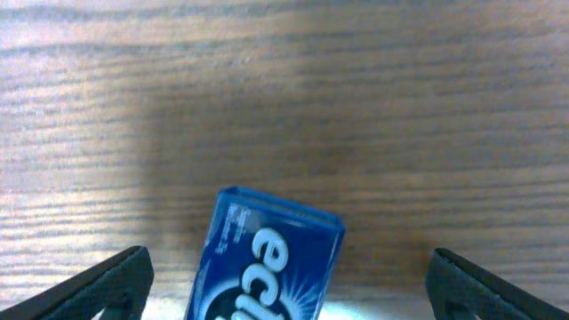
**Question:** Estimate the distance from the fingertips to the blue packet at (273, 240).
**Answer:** 1.7 centimeters

